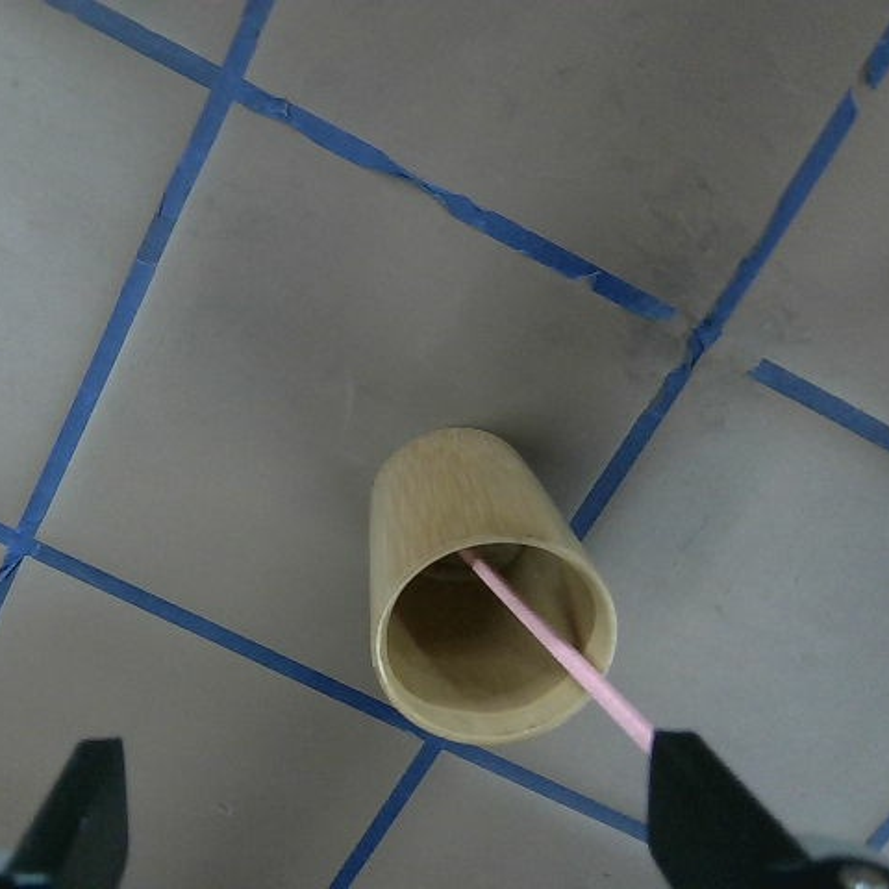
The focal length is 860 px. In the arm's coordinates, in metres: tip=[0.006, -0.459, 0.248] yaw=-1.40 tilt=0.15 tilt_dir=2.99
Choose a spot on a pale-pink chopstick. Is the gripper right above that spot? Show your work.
Pale-pink chopstick: at (567, 656)
Where the gripper would land: (369, 441)
Gap right in the image: about 0.067 m
Gap up in the image: about -0.050 m
Image right, in the arm's axes = (cos(yaw), sin(yaw)) = (cos(-1.40), sin(-1.40)) = (0.170, -0.985)
Image up, in the arm's axes = (-sin(yaw), cos(yaw)) = (0.985, 0.170)
Move = gap right * image right + gap up * image up = 0.067 * (0.170, -0.985) + (-0.050) * (0.985, 0.170) = (-0.038, -0.074) m
Goal = tip + move = (0.006, -0.459) + (-0.038, -0.074) = (-0.032, -0.533) m
Length of the move = sqrt((-0.038)^2 + (-0.074)^2) = 0.083 m
Lined up (within 0.02 m)? 0.083 >= 0.02, so no
